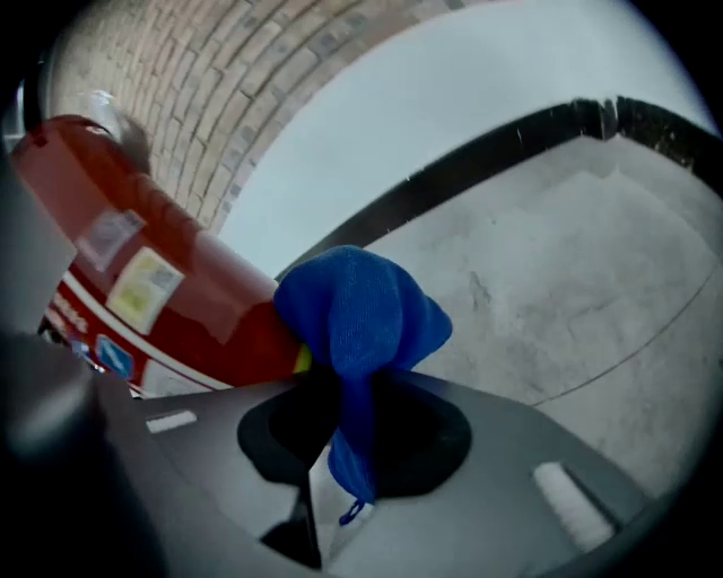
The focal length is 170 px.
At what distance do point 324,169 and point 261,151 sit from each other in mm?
174

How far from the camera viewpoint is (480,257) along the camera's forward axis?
0.776ft

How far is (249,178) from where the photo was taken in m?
0.364

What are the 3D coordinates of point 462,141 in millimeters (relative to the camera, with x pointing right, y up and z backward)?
(197, 268, -235)

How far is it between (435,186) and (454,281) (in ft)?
0.665

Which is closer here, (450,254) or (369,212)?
(450,254)

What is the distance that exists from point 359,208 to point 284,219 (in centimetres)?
20.8

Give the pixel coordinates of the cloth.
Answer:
[363, 316]

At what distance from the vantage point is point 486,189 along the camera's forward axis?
0.850ft

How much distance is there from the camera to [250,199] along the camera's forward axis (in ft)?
1.312

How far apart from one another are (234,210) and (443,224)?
566 millimetres

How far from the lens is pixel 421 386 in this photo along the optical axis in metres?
0.065

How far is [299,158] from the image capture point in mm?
317

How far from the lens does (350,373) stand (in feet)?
0.278

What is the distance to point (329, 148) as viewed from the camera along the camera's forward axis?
0.295m

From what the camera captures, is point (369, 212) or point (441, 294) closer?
point (441, 294)

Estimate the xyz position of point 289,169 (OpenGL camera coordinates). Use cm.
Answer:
(-15.6, 26.3, -33.6)

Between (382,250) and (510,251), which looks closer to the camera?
(510,251)
